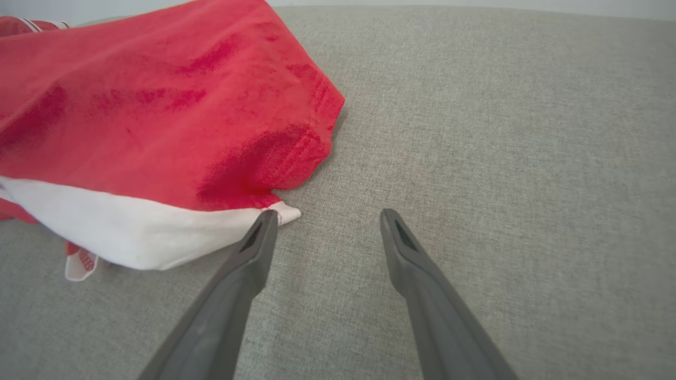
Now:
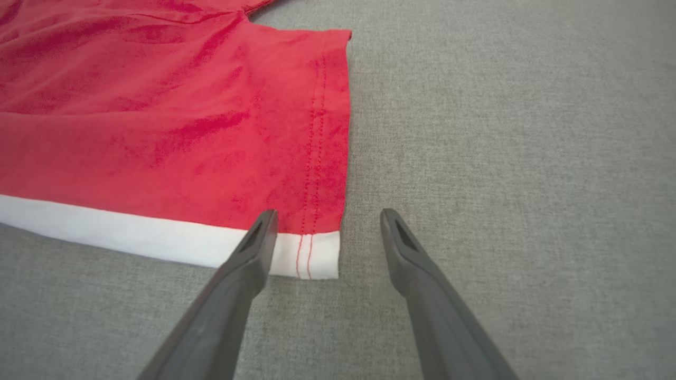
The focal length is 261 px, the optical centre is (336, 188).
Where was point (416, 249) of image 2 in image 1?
on the gripper
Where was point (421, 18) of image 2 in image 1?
[588, 137]
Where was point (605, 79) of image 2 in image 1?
out of view
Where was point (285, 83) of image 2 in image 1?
hidden
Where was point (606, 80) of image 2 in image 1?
out of view
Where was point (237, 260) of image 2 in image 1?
on the gripper
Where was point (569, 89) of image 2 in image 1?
out of view
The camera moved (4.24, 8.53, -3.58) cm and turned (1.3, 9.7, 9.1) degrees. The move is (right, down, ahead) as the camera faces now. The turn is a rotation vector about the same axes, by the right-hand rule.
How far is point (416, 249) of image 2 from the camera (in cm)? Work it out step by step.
Same point in image 1: it moves with the camera, so can't triangulate
Estimated depth ≈ 8.5 cm
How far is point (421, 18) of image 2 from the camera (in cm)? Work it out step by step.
Same point in image 1: (588, 137)
Lens distortion: too large to triangulate
Estimated depth ≈ 19.4 cm
